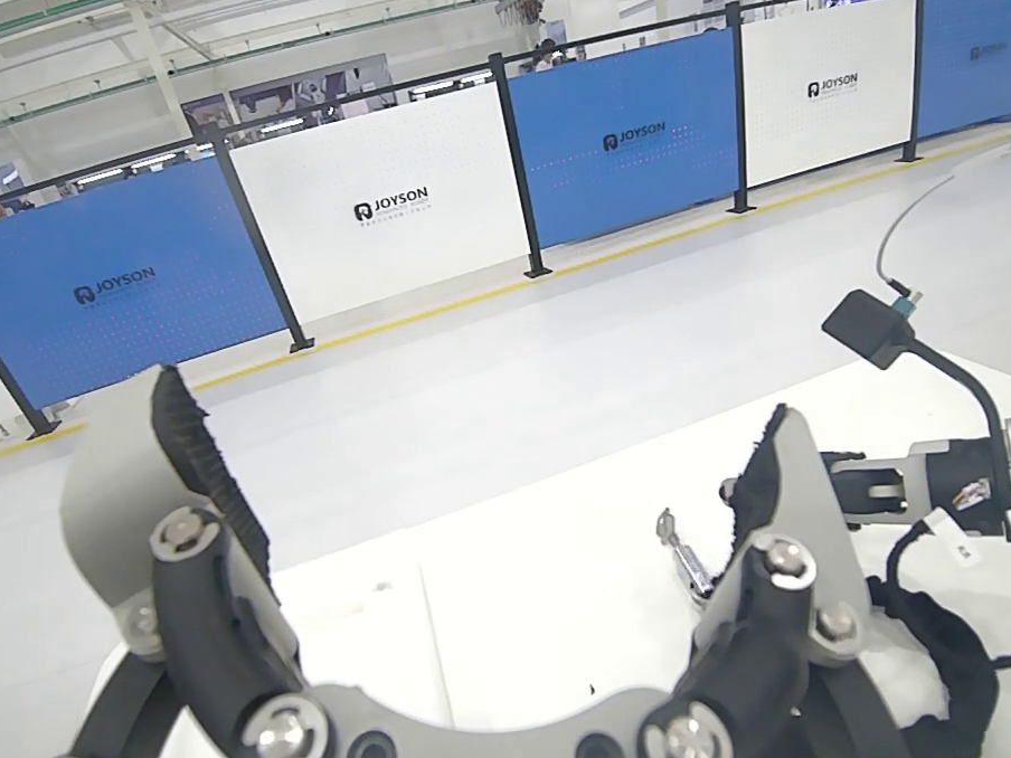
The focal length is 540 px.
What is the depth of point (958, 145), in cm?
352.8
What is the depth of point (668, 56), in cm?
284.2
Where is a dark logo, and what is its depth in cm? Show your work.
Position in the image: (112, 285)
Edges: (74, 298), (155, 276)
Apparent span = √((155 - 74)² + (298 - 276)²) = 84 px
Physical span ≈ 41.6 cm
Distance from the camera = focal length × physical span / apparent span = 540 × 41.6 / 84 = 267.4 cm
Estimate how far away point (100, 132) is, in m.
4.584
